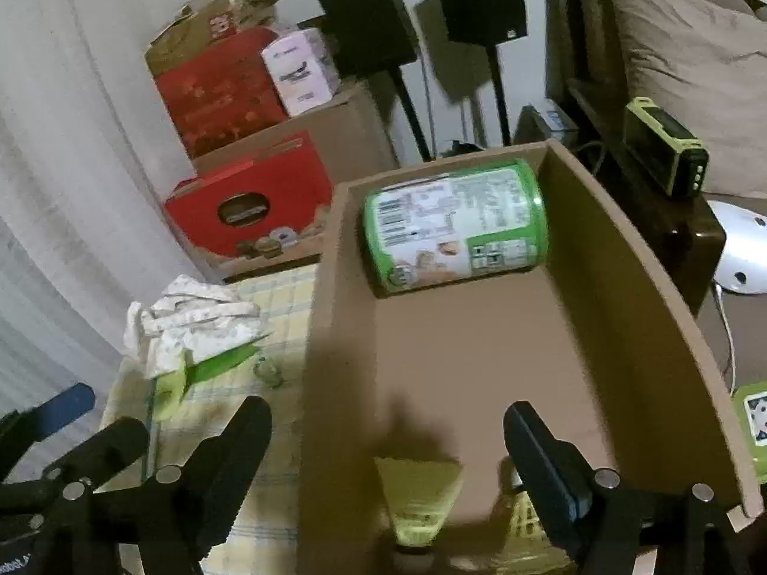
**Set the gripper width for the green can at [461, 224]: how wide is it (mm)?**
92

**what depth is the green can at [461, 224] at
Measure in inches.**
10.9

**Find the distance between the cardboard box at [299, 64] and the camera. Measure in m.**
0.560

